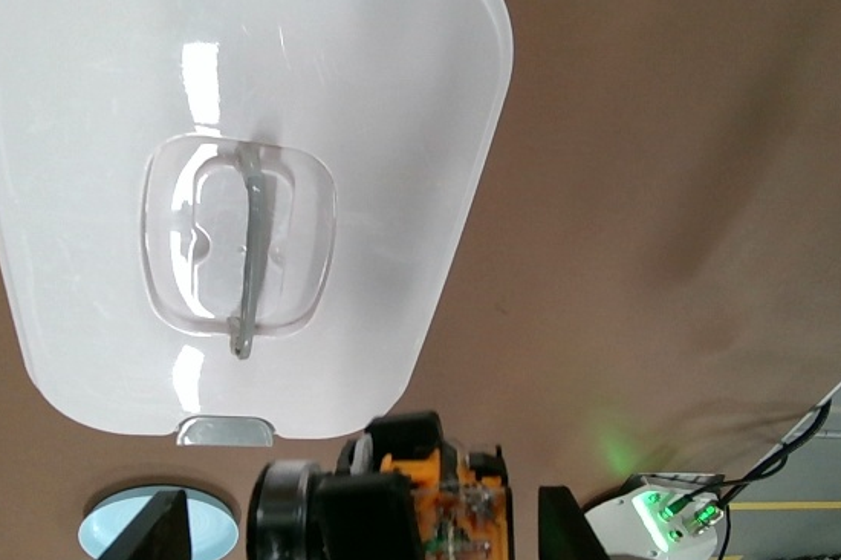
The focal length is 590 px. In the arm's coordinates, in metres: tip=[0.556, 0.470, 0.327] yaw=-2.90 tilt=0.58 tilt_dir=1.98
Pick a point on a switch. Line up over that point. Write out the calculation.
Switch: pixel (430, 527)
Where the gripper would land: (336, 182)
Error right in the image ≈ 0.022 m
Error up in the image ≈ -0.041 m
Image right, in the arm's axes = (cos(yaw), sin(yaw)) = (cos(-2.90), sin(-2.90)) = (-0.971, -0.239)
Image up, in the arm's axes = (-sin(yaw), cos(yaw)) = (0.239, -0.971)
Move = error right · image right + error up · image up = 0.022 · (-0.971, -0.239) + (-0.041) · (0.239, -0.971) = (-0.031, 0.035) m
Target = tip + move = (0.556, 0.470) + (-0.031, 0.035) = (0.525, 0.505) m
Length of the move = √((-0.031)² + 0.035²) = 0.047 m
Lined up before the move (within 0.02 m)? 0.047 ≥ 0.02, so no
